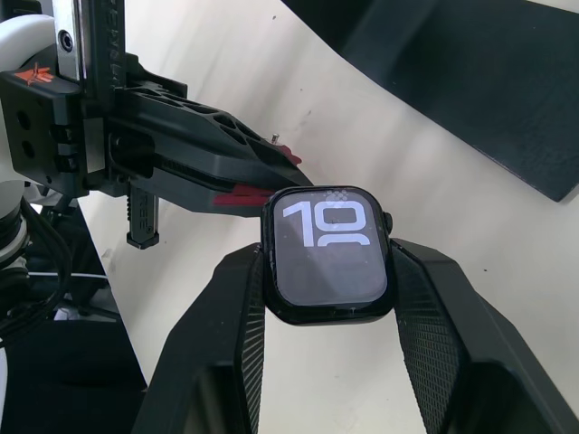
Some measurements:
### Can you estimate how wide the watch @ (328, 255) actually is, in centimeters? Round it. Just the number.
3

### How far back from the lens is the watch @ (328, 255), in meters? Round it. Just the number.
0.09

